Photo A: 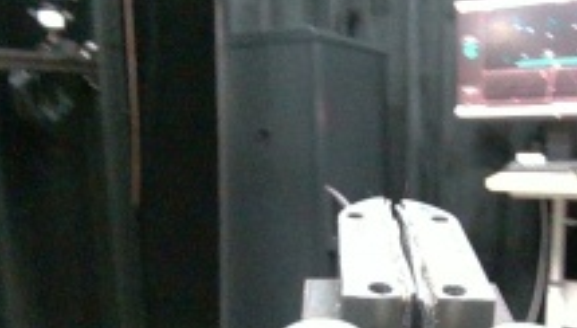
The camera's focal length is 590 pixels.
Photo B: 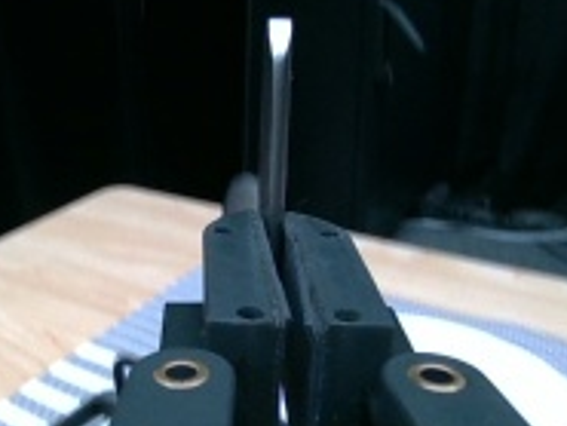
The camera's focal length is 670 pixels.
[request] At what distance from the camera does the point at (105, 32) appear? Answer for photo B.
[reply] 4.8 feet
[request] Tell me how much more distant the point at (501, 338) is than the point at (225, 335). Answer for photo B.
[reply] 1.1 feet
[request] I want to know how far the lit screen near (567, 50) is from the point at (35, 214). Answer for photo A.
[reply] 4.9 feet
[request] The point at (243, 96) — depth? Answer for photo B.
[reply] 4.8 feet
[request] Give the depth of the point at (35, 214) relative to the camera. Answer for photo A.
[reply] 4.9 feet
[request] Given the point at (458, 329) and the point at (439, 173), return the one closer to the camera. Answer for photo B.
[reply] the point at (458, 329)
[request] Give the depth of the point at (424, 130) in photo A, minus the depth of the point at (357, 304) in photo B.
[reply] 6.6 feet
